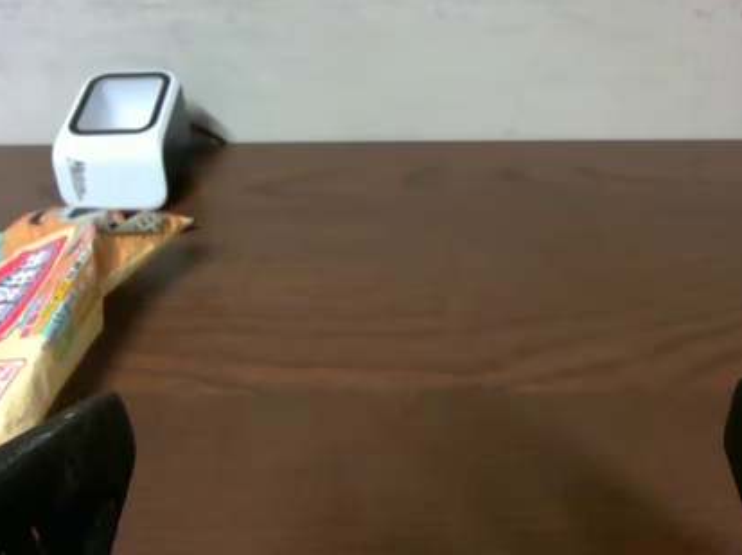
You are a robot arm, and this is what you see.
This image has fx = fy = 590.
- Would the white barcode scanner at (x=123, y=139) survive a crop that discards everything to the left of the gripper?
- No
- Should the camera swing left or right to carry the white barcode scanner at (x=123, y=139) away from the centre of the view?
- Right
